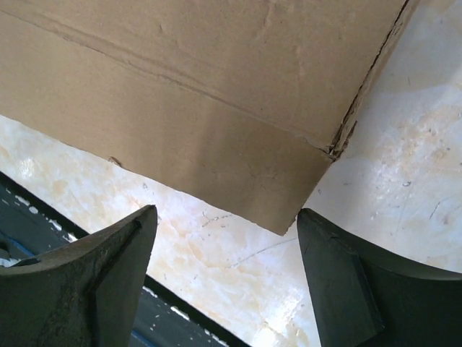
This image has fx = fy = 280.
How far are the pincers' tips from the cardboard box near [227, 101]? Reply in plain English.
From the end effector fingertips to the cardboard box near [227, 101] it is 2.3 in.
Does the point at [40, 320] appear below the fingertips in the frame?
Yes.
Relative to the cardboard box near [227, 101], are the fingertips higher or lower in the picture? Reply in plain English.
The fingertips are lower in the picture.
